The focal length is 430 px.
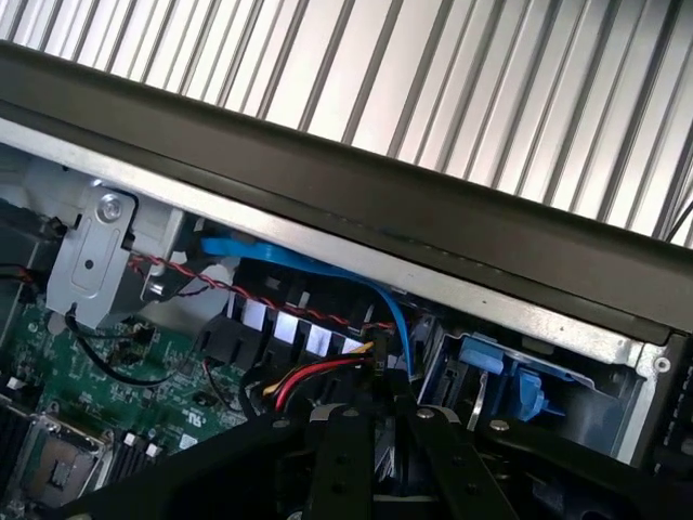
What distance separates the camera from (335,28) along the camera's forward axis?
0.366m

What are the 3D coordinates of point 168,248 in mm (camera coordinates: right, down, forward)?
(-78, -7, 187)

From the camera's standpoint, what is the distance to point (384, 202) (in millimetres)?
163

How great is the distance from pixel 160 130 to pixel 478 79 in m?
0.263

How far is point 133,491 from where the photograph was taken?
0.237 ft

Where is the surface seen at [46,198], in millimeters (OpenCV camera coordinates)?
(-197, -43, 277)

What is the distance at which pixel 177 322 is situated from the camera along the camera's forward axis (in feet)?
1.155

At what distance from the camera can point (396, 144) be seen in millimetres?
350

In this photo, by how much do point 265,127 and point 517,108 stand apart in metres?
0.241

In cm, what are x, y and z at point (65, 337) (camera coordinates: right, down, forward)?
(-23.9, 6.2, 36.0)

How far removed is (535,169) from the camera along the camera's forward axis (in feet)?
1.083

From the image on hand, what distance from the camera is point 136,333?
0.339m

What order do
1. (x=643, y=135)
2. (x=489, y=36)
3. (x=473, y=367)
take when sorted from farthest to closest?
(x=489, y=36) → (x=643, y=135) → (x=473, y=367)

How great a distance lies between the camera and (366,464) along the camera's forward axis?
0.260 feet

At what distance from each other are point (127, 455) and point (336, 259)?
0.287m

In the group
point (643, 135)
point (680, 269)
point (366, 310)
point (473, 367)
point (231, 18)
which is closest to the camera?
point (680, 269)

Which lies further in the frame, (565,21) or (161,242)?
(565,21)

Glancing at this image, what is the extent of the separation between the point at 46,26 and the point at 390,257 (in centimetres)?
44.5

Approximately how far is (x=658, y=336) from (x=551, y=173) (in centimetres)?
21.4

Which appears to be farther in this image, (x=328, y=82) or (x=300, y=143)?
(x=328, y=82)

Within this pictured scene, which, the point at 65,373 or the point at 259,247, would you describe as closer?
the point at 259,247

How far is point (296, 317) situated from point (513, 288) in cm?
12.6

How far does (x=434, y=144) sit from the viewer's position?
34.5cm
